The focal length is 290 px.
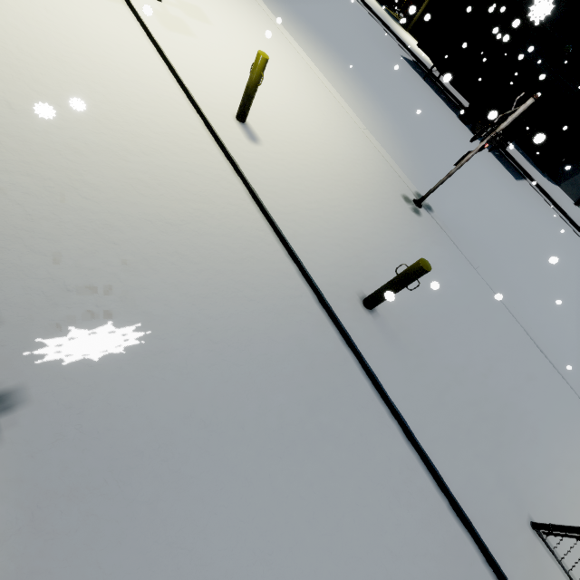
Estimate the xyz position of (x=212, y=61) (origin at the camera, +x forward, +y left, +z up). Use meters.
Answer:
(6.30, 1.68, 4.97)

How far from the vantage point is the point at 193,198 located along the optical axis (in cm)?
427

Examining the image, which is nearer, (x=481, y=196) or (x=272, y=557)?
(x=272, y=557)

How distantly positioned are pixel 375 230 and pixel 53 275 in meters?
5.25

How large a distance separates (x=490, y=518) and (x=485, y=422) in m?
1.32

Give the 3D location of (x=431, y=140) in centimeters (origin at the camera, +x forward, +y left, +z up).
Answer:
(1225, -599, 630)

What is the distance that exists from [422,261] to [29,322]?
4.32 meters

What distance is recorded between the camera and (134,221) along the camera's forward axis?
3.62 metres

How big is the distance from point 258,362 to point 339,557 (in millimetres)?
2042

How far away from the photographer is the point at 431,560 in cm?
326

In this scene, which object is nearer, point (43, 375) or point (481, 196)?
point (43, 375)

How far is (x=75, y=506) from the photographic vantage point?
86.4 inches

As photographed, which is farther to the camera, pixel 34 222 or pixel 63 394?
pixel 34 222

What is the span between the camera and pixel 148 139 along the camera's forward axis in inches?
175

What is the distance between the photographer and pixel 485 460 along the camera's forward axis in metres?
4.17

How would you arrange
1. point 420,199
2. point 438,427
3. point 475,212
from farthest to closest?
point 475,212 > point 420,199 > point 438,427

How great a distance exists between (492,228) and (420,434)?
9.33 m

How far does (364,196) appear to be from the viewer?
6465 millimetres

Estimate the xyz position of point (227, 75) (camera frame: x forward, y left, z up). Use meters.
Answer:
(6.29, 1.35, 4.65)

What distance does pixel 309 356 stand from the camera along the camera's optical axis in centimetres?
385

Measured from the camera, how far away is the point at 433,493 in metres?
3.69

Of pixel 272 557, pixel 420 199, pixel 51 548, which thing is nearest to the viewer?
pixel 51 548

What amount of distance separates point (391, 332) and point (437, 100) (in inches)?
736
